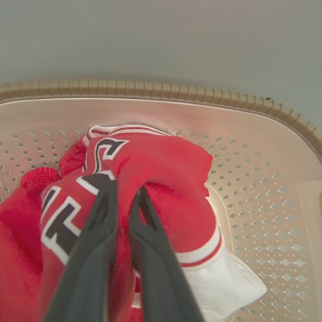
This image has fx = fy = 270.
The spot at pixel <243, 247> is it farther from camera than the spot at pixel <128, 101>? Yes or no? yes
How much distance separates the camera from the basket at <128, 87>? ~6.6 in
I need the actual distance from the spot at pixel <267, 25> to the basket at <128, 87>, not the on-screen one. ~3.7 in
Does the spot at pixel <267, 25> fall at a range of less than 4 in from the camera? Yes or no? no
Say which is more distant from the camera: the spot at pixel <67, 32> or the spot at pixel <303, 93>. the spot at pixel <303, 93>
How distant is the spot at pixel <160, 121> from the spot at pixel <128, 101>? ~1.1 in
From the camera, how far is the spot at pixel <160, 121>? ~7.5 in
